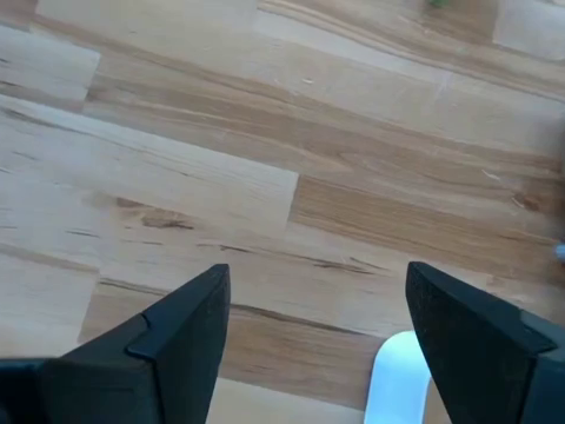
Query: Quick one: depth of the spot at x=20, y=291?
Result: It's about 23cm away.
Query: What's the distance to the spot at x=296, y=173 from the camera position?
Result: It's about 25cm away.
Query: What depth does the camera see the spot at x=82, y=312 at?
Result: Roughly 23cm from the viewpoint.
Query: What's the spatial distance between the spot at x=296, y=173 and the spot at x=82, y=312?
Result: My estimate is 15cm.
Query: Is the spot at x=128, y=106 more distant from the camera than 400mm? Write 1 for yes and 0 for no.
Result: 0
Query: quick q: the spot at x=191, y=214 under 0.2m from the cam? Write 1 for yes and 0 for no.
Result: 0
